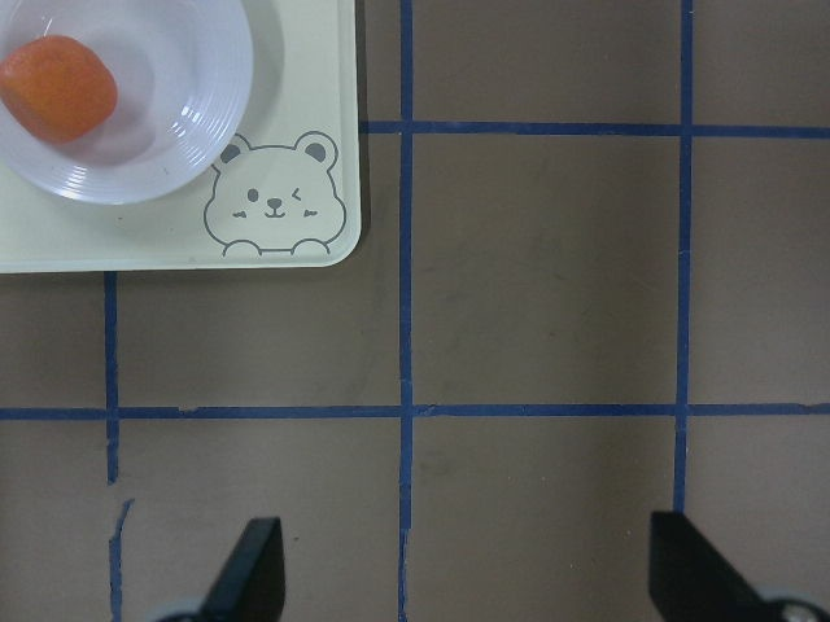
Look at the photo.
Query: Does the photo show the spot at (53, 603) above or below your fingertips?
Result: below
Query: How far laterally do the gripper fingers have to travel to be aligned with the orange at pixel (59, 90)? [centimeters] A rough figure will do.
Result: 27 to the left
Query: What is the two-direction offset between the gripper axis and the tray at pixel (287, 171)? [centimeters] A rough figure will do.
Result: 12 to the left, then 13 up
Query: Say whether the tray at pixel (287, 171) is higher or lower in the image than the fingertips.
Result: higher
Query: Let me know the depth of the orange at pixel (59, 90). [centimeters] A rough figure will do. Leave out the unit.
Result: 43
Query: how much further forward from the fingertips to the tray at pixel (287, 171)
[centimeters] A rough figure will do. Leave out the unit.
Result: 36
